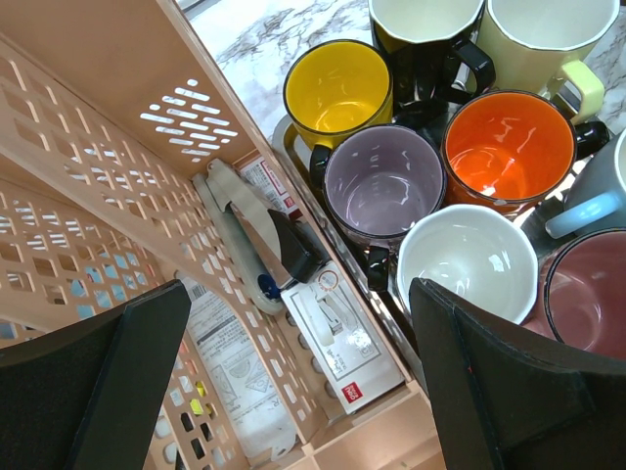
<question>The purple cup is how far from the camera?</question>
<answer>34.9 centimetres</answer>
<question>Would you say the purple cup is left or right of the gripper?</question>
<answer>right</answer>
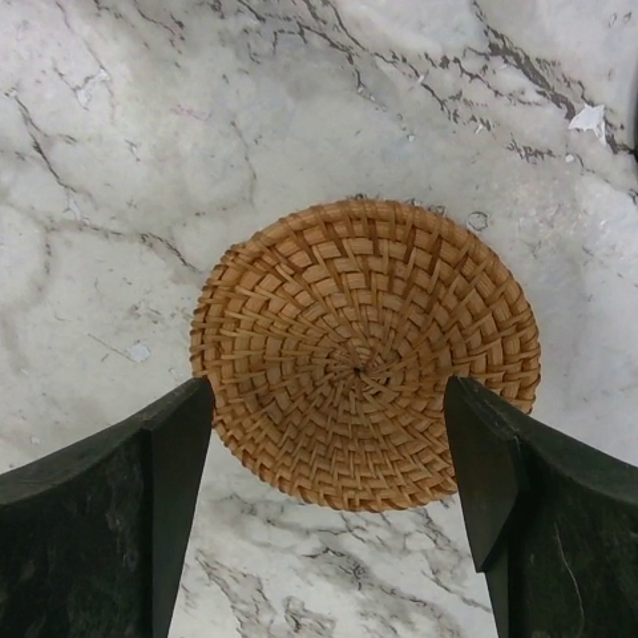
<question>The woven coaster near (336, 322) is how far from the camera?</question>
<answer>15.5 centimetres</answer>
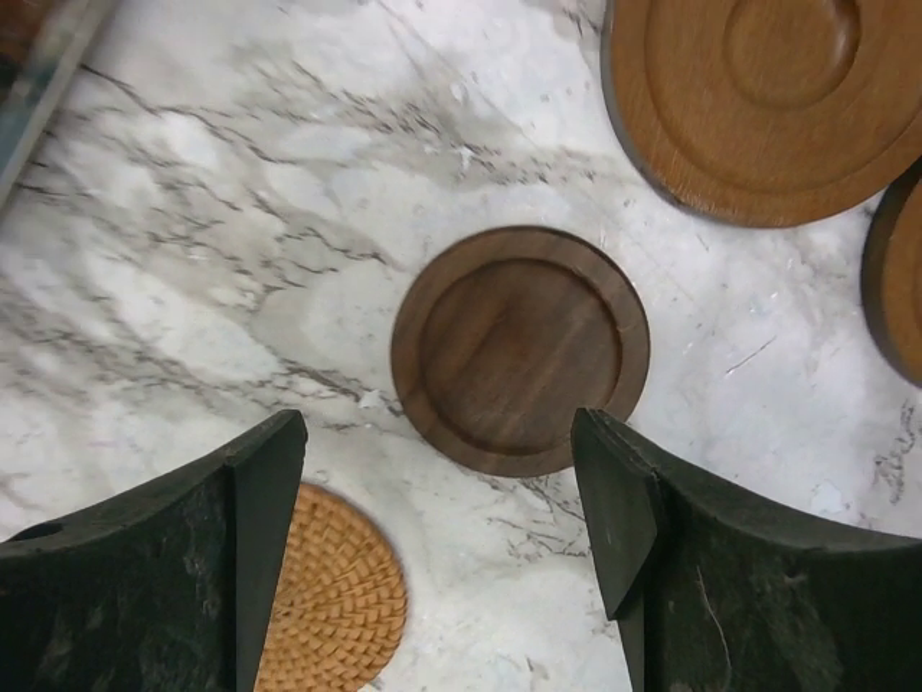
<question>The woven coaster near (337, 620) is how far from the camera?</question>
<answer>22.6 centimetres</answer>
